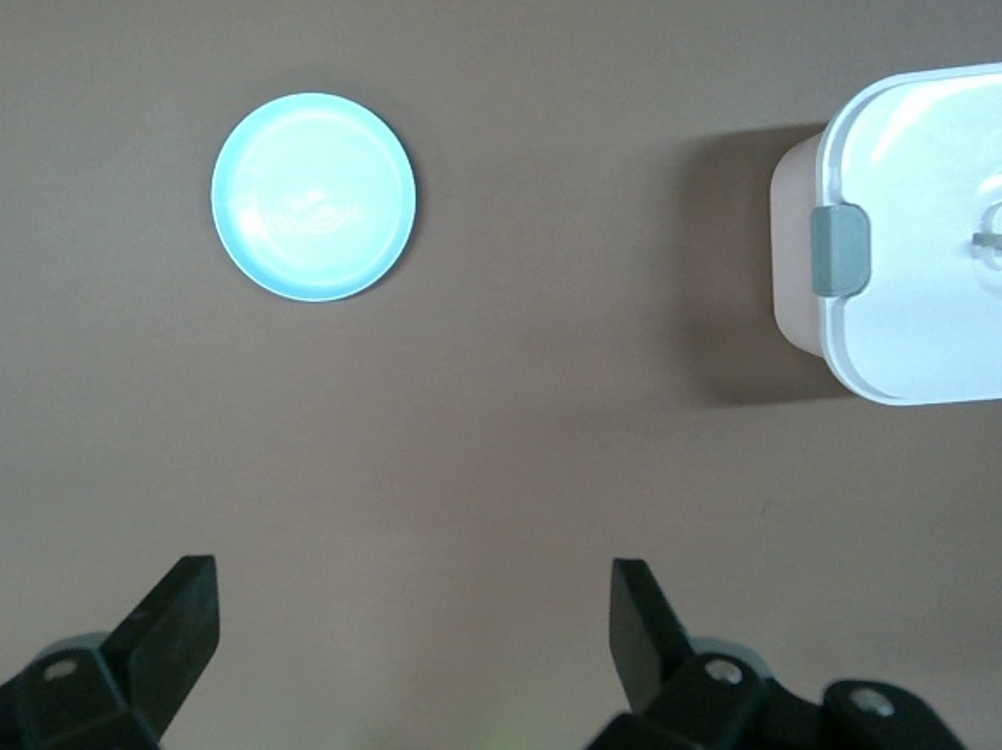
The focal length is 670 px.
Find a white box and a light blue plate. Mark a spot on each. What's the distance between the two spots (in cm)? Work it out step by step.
White box: at (918, 292), depth ≈ 48.0 cm
Light blue plate: at (314, 197), depth ≈ 61.6 cm
Offset in the image plane ≈ 47.5 cm
Depth offset = 61.6 - 48.0 = 13.6 cm
Distance = √(offset in the image plane² + depth offset²) = √(47.5² + 13.6²) = 49.4 cm
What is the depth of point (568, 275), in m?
0.632
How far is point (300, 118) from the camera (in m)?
0.604
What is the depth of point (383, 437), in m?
0.653
